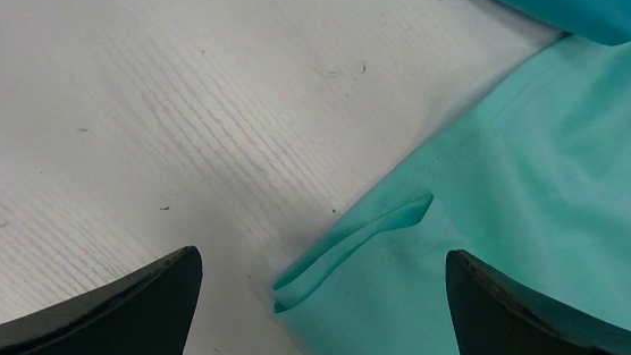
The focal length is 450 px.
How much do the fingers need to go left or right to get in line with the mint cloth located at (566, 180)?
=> It's 0.129 m to the right.
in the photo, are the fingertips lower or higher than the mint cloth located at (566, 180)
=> In the photo, the fingertips appear lower than the mint cloth located at (566, 180).
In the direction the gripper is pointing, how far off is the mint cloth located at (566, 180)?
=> 0.086 m in the pointing direction.
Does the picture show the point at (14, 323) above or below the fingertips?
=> The point at (14, 323) appears below the fingertips in the picture.
